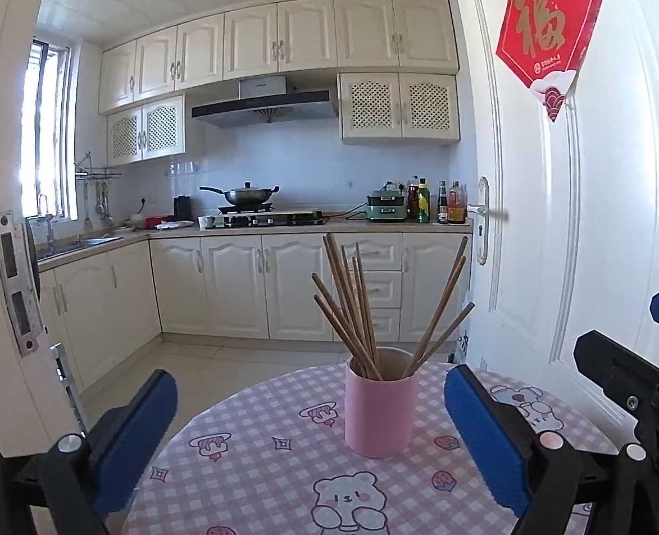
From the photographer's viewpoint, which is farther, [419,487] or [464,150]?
[464,150]

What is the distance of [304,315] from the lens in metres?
2.100

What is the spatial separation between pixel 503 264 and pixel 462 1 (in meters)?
0.828

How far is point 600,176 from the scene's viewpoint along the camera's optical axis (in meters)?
0.450

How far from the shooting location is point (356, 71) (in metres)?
1.954

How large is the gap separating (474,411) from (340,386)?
0.439 metres

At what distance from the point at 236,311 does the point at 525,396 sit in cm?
192.9

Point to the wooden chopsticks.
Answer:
(365, 310)

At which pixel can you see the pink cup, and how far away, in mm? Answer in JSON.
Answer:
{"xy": [380, 411], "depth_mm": 338}

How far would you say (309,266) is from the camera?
2.022 meters

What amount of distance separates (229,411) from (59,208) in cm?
237.4

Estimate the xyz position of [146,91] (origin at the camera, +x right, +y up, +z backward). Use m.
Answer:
(-1.296, 1.282, -2.019)

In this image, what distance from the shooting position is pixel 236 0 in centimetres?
176.7

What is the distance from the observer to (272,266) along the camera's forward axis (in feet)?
6.712

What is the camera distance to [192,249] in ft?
6.793

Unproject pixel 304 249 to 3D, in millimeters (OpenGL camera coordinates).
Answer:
(-142, 104, -2000)

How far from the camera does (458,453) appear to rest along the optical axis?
0.345 meters

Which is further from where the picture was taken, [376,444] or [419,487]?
[376,444]
